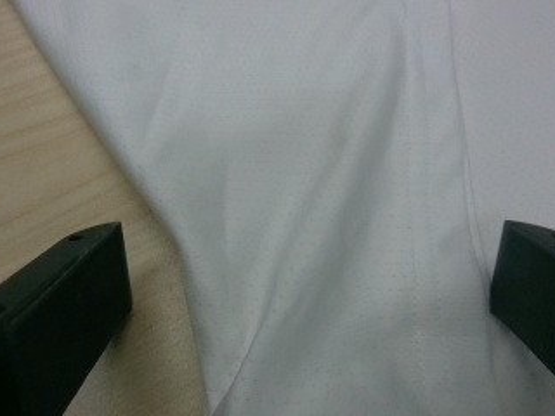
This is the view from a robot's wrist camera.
The camera is separated from the surface at (139, 68) by 13.6cm.
The real-world distance between the surface at (486, 248) and the surface at (139, 68) is approximately 13.0cm.
In this image, the depth of the surface at (250, 132) is roughly 12.4cm.
In the real scene, the surface at (155, 167) and the surface at (332, 240) are separated by 5.8cm, point to point.
The depth of the surface at (155, 167) is 11.7cm.
The range from the camera to the surface at (486, 248) is 10.9cm.
The distance between the lens and the surface at (540, 136) is 12.6cm.
